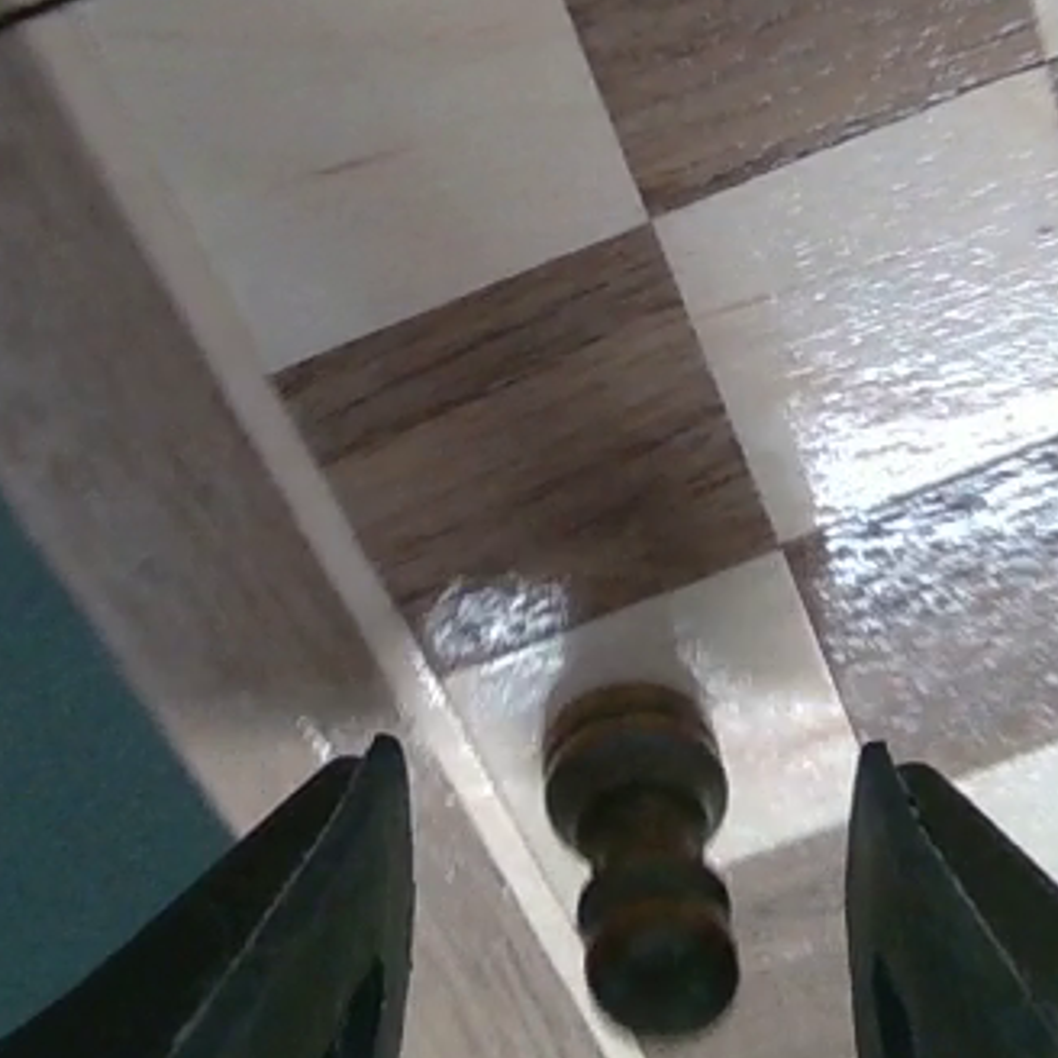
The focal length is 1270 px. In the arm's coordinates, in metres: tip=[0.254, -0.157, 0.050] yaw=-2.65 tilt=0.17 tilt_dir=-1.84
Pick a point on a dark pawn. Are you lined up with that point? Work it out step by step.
Dark pawn: pixel (643, 866)
Spot straight below the gripper: (635, 826)
Error right in the image ≈ 0.000 m
Error up in the image ≈ 0.000 m
Image right, in the arm's axes = (cos(yaw), sin(yaw)) = (cos(-2.65), sin(-2.65)) = (-0.882, -0.472)
Image up, in the arm's axes = (-sin(yaw), cos(yaw)) = (0.472, -0.882)
Move = error right · image right + error up · image up = 0.000 · (-0.882, -0.472) + 0.000 · (0.472, -0.882) = (0.000, 0.000) m
Target = tip + move = (0.254, -0.157) + (0.000, 0.000) = (0.254, -0.157) m
Distance to move = √(0.000² + 0.000²) = 0.000 m
Lined up (within 0.02 m)? 0.000 < 0.02, so yes
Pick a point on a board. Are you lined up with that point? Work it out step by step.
Board: pixel (43, 317)
Spot straight below the gripper: (635, 826)
Error right in the image ≈ -0.041 m
Error up in the image ≈ 0.038 m
Image right, in the arm's axes = (cos(yaw), sin(yaw)) = (cos(-2.65), sin(-2.65)) = (-0.882, -0.472)
Image up, in the arm's axes = (-sin(yaw), cos(yaw)) = (0.472, -0.882)
Move = error right · image right + error up · image up = -0.041 · (-0.882, -0.472) + 0.038 · (0.472, -0.882) = (0.054, -0.014) m
Target = tip + move = (0.254, -0.157) + (0.054, -0.014) = (0.308, -0.171) m
Distance to move = √(0.054² + (-0.014)²) = 0.056 m
Lined up (within 0.02 m)? 0.056 ≥ 0.02, so no
